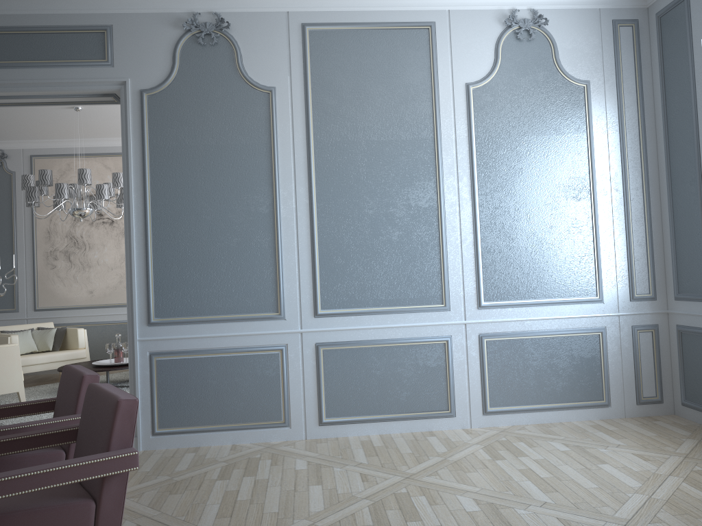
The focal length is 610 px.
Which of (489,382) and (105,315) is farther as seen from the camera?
(105,315)

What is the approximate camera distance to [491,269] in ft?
12.6

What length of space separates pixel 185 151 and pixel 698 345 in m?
3.31

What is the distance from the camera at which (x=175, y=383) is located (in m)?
3.66

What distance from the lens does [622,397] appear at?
3884 mm

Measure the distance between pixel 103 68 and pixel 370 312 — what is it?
2.22 m

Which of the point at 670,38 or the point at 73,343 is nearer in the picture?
the point at 670,38

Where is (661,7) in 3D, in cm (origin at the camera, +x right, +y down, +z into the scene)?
(197, -155, 385)

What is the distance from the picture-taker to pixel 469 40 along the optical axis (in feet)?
12.8

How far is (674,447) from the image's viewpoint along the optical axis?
3.22m

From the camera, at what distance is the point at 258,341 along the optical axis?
371 centimetres

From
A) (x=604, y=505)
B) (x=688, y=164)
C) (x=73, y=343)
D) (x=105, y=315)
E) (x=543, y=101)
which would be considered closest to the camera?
(x=604, y=505)

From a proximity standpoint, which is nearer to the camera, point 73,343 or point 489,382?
point 489,382

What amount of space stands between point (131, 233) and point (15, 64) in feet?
4.04

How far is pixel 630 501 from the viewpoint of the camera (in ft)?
8.25

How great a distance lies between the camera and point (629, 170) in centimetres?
395

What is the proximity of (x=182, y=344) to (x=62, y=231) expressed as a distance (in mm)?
4310

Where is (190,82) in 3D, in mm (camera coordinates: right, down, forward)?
(-986, -1048, 3745)

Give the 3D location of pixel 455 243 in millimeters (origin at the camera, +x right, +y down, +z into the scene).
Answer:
(660, -56, 3836)

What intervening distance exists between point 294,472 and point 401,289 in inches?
50.5

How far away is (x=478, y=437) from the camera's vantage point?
11.7 feet

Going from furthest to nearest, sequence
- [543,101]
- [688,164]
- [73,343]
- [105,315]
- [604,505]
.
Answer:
1. [105,315]
2. [73,343]
3. [543,101]
4. [688,164]
5. [604,505]

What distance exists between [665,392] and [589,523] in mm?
1939
